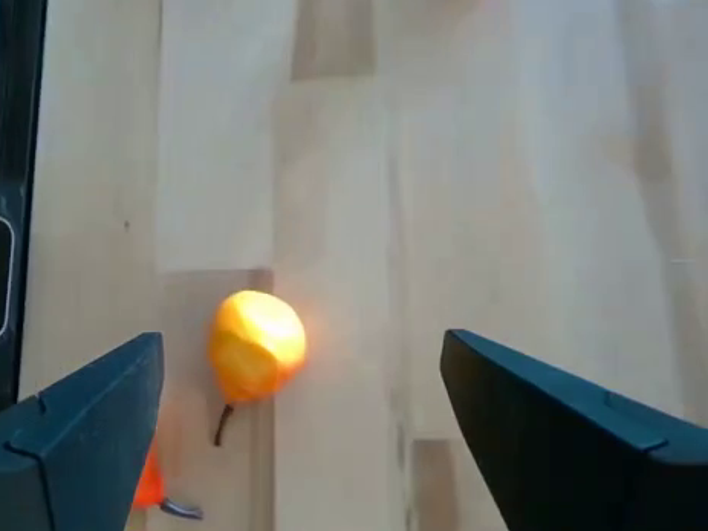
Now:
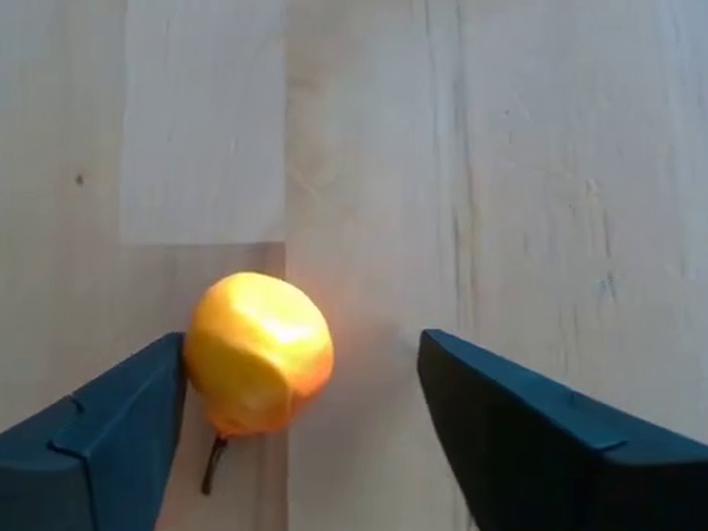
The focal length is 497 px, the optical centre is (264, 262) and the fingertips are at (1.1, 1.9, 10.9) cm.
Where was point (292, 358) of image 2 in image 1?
[279, 347]
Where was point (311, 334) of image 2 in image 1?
[292, 331]
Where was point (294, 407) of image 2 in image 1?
[280, 381]
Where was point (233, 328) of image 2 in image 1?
[240, 327]
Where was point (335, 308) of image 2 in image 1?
[308, 313]
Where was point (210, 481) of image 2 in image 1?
[220, 436]
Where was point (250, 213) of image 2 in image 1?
[248, 249]
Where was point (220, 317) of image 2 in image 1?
[232, 321]
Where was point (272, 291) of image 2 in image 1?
[266, 303]
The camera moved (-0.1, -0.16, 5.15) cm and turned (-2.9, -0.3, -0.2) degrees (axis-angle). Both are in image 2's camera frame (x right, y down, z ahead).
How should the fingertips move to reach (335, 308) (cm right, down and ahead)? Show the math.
Match in image 1: (308, 313)
Lens distortion: small
With the camera's turn undone = (308, 313) rotated by (2.9, 0.3, 0.2) degrees = (310, 288)
Shift in x = 310 - 335 = -25 px
Pixels from centre = 310 - 264 = 46 px
Depth = (focal length × move right - pixels from centre × move ahead) / shift = (497 × (-0.1) - 46 × 5.15) / (-25) = (-49.7 - 236.9) / (-25) = -286.6 / (-25) = 11.5 cm
Right of the camera = (x - centre x) × depth / focal length = (335 - 264) × 11.5 / 497 = 1.6 cm
Down from the camera = (y - centre y) × depth / focal length = (308 - 262) × 11.5 / 497 = 1.1 cm
From the fingertips = (right, down, depth) - fingertips = (1.6, 1.1, 11.5) - (1.1, 1.9, 10.9) = (0.5, -0.8, 0.6) cm
Would closing now pinch that exact spot? maybe
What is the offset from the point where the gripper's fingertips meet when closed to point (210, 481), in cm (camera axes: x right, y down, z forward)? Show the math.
Match in image 1: (220, 436)
Lens distortion: small
With the camera's turn undone = (220, 436) rotated by (2.9, 0.3, 0.2) degrees = (223, 408)
Shift in y = 408 - 481 = -73 px
Pixels from centre = 408 - 262 = 146 px
Depth = (focal length × move down - pixels from centre × move ahead) / shift = (497 × (-0.16) - 146 × 5.15) / (-73) = (-79.52 - 751.9) / (-73) = -831.42 / (-73) = 11.4 cm
Right of the camera = (x - centre x) × depth / focal length = (210 - 264) × 11.4 / 497 = -1.2 cm
Down from the camera = (y - centre y) × depth / focal length = (481 - 262) × 11.4 / 497 = 5.0 cm
From the fingertips = (right, down, depth) - fingertips = (-1.2, 5.0, 11.4) - (1.1, 1.9, 10.9) = (-2.3, 3.1, 0.5) cm
Would closing now pinch that exact spot? no
